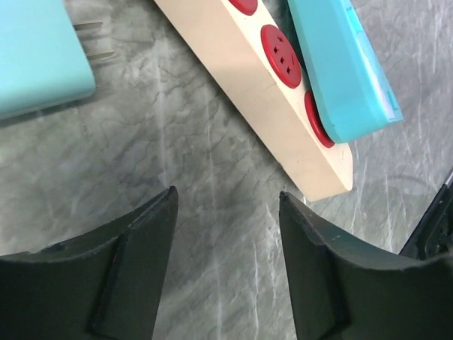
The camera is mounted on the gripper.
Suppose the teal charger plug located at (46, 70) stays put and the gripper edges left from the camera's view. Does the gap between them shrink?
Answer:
yes
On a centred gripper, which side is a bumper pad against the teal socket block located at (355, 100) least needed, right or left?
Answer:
left
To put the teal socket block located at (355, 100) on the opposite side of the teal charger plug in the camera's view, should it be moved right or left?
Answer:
left
